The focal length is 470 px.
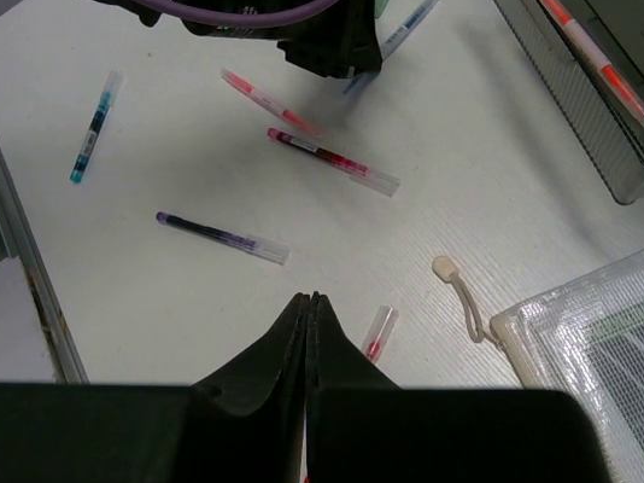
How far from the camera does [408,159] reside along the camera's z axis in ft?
1.364

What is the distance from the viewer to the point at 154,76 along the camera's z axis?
0.542 metres

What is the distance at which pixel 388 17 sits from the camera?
1.591 feet

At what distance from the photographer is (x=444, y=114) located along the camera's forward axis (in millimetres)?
424

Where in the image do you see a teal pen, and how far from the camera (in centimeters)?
(94, 126), 53.1 centimeters

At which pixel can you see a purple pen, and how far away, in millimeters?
[221,234], 431 millimeters

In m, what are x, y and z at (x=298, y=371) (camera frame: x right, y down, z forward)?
(-0.004, 0.024, 0.087)

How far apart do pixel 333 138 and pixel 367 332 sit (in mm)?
186

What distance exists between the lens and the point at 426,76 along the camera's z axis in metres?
0.445

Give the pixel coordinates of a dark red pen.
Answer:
[332, 159]

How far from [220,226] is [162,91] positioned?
7.68 inches

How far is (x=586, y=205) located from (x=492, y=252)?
3.19 inches

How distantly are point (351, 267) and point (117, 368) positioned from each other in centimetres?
22.3

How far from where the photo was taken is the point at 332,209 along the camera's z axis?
416mm

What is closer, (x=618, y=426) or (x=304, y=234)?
(x=618, y=426)

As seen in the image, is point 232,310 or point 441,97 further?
point 441,97

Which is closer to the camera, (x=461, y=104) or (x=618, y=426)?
(x=618, y=426)

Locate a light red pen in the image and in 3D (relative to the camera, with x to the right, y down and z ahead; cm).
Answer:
(269,100), at (-5.3, -14.1, 48.1)

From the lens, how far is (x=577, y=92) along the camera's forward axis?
0.303 m

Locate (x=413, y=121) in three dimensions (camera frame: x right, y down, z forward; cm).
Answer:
(8.3, -10.9, 43.0)

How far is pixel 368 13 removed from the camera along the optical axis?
0.391 m

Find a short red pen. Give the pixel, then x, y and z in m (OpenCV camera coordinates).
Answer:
[379,332], at (0.044, 0.070, 0.363)

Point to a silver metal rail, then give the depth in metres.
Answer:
(22, 240), 0.500 metres
